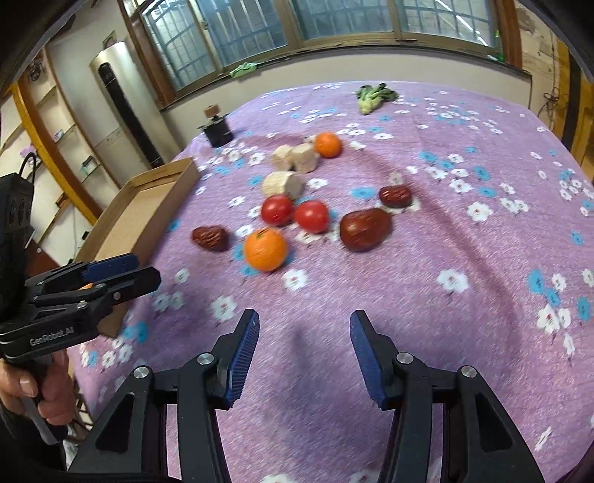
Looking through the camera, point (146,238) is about 0.241 metres away.
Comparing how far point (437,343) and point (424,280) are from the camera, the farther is point (424,280).
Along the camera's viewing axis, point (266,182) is 0.228 metres out.
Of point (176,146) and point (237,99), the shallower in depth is point (237,99).
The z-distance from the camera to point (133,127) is 1.232 metres.
